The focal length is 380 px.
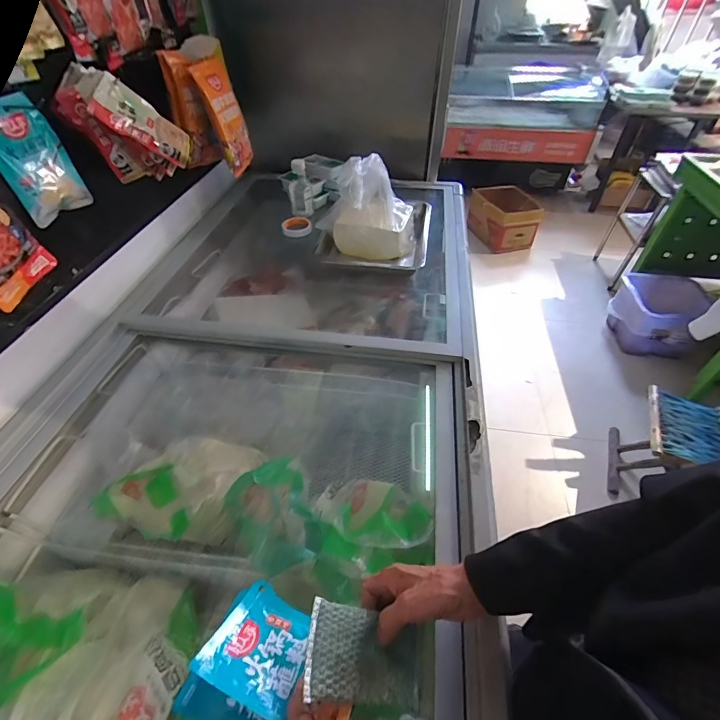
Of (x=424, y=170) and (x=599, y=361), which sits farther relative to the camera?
(x=599, y=361)

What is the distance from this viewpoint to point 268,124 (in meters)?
1.535

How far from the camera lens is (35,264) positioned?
0.649 m

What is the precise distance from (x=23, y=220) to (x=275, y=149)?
45.83 inches

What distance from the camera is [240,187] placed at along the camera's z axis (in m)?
1.477

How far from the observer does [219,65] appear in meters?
0.994

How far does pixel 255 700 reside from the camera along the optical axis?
38.5 cm

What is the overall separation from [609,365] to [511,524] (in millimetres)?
1146

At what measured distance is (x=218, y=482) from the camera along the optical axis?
2.129ft

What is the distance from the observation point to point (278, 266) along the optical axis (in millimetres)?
1405

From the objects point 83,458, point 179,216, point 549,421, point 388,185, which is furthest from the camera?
point 549,421

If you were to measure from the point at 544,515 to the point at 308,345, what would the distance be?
4.025 ft

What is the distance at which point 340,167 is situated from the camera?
121.5cm

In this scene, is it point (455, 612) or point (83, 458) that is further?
point (83, 458)

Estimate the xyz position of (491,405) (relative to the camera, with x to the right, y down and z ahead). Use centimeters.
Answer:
(59.8, 20.7, 171.7)

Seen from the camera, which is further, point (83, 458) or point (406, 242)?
point (406, 242)

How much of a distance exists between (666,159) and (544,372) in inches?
53.47

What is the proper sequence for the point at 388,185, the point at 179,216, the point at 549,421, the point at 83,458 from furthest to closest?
the point at 549,421, the point at 179,216, the point at 388,185, the point at 83,458

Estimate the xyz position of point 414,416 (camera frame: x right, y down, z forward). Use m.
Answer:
(0.127, 0.132, 0.872)

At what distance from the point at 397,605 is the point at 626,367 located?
2.145 meters

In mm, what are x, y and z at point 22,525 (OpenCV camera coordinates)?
(-571, 279, 637)

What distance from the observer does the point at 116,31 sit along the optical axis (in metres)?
0.788

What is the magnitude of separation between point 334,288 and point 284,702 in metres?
0.912
